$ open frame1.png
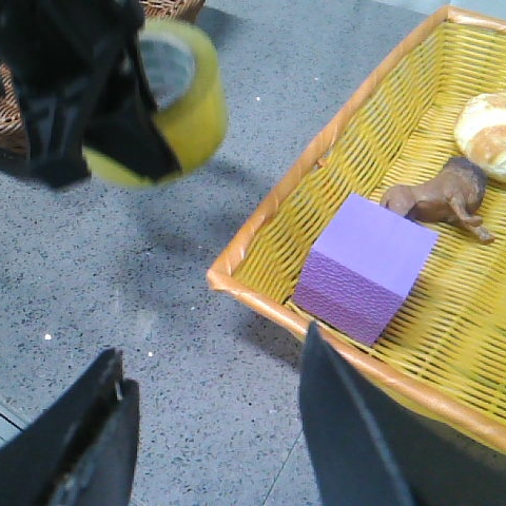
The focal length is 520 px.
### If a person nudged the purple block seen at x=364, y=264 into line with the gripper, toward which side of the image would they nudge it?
Left.

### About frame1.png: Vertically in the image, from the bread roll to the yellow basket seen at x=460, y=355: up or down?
Down.

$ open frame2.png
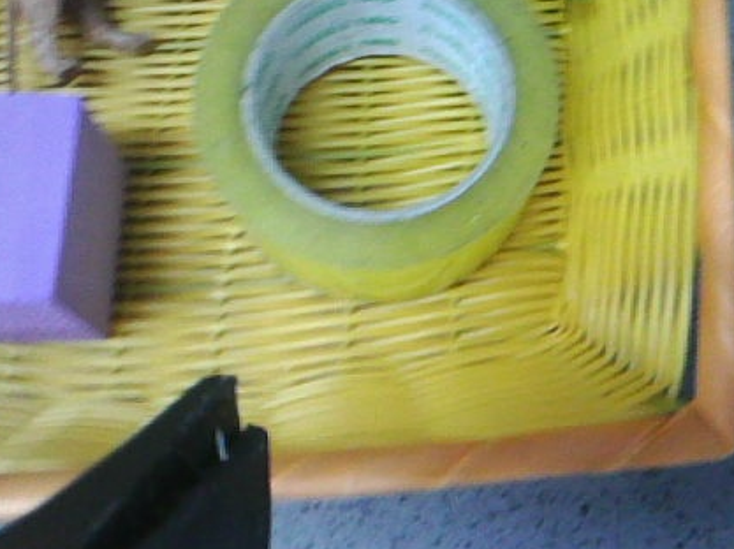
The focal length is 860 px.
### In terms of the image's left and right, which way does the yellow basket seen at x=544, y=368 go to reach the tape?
Left.

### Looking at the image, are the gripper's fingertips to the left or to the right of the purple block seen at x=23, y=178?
Right.

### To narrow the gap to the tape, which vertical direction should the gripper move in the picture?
Up.

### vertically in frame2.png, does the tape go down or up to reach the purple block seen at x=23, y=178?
Down.

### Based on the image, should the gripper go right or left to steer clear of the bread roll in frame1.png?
Left.

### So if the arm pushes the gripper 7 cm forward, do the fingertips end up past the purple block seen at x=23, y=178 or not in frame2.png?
No.

